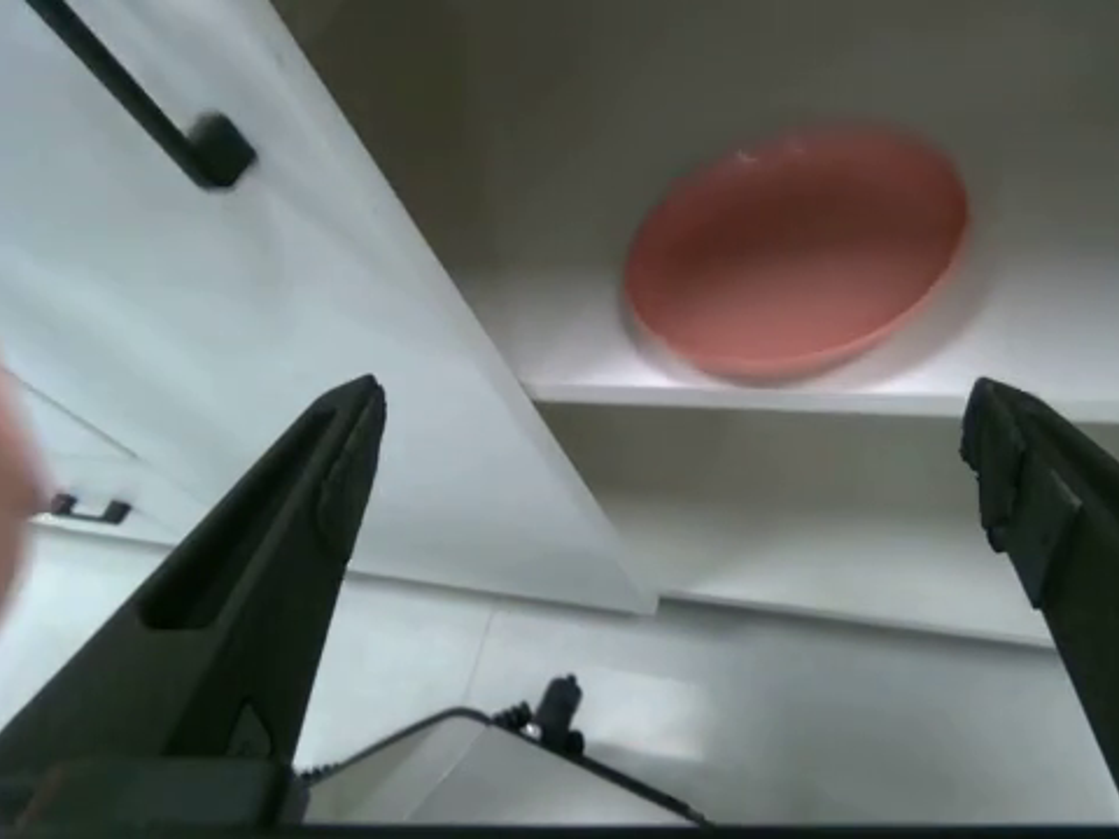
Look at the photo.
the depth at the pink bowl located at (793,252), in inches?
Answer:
14.8 inches.
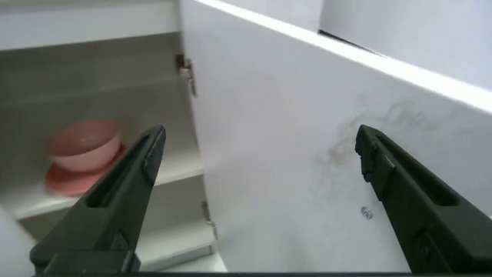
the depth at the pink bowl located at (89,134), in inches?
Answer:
23.0 inches.
